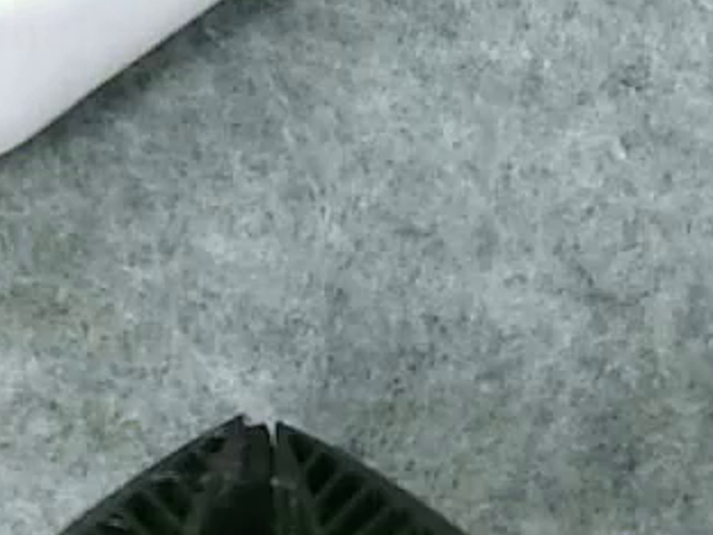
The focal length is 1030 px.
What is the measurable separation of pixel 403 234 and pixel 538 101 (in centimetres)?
2.5

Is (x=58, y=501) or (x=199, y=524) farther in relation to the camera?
(x=58, y=501)

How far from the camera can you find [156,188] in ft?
0.448

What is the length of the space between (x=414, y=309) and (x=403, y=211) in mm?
13

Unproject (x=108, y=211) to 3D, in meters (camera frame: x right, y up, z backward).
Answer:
(-0.033, 0.007, -0.136)

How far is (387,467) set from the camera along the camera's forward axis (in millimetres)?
135

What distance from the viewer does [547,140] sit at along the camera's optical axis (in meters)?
0.139

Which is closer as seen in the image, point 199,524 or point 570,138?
point 199,524

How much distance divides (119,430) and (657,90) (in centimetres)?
8.4

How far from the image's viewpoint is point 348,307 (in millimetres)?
136

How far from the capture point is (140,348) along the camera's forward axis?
135mm

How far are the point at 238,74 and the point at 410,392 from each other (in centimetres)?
4.8

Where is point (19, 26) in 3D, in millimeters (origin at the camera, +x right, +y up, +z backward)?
(-44, 31, -136)

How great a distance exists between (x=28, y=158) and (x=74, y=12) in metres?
0.020

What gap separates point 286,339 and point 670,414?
5.1 centimetres

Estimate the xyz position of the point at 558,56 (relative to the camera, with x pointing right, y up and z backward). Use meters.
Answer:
(0.027, 0.028, -0.140)

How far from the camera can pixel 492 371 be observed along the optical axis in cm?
13.6

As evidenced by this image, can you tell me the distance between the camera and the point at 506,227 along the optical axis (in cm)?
13.8

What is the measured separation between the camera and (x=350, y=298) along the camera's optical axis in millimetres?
137

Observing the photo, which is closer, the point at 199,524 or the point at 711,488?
the point at 199,524

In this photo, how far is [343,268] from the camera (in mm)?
137
